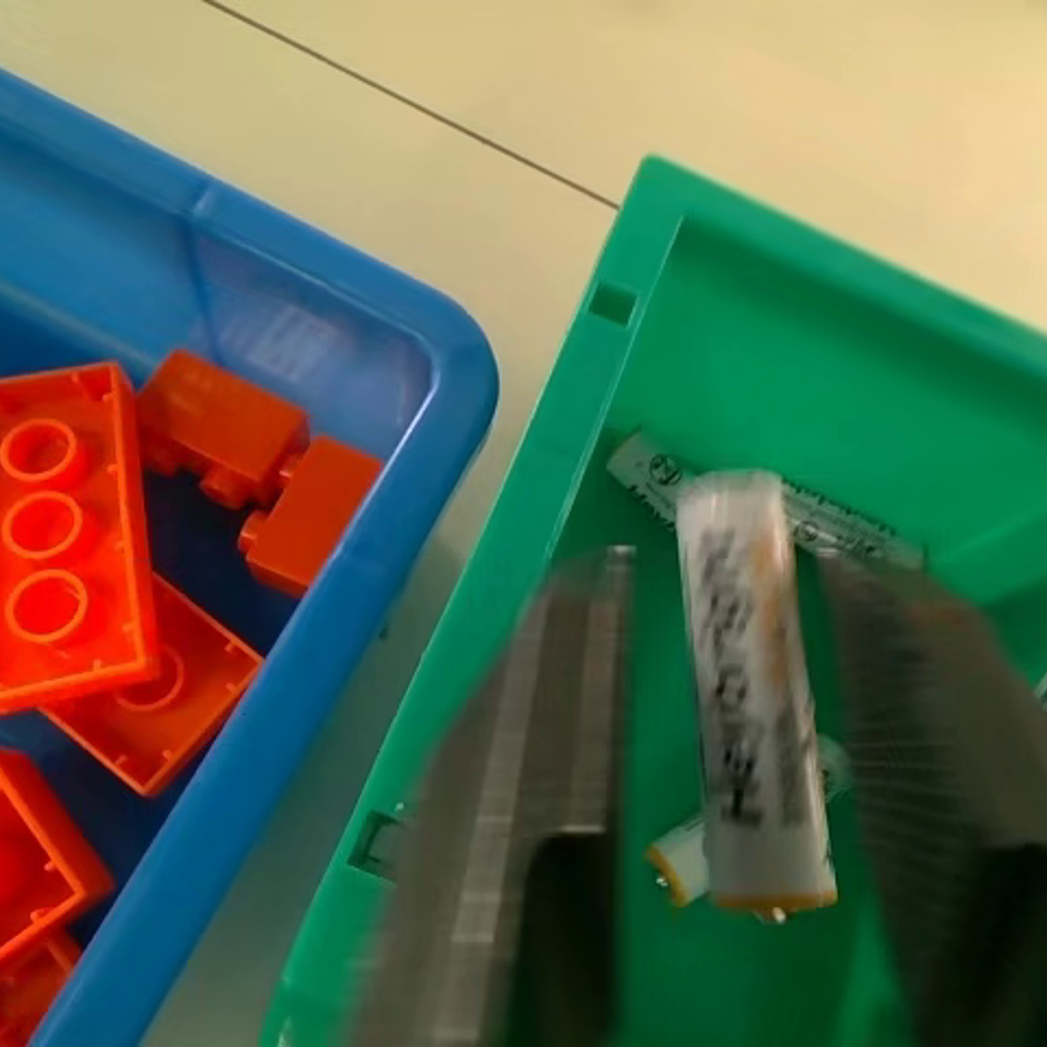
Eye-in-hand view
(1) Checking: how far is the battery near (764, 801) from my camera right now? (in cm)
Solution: 10.1 cm
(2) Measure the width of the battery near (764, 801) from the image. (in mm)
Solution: 13 mm
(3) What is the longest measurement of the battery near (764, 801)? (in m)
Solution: 0.055 m
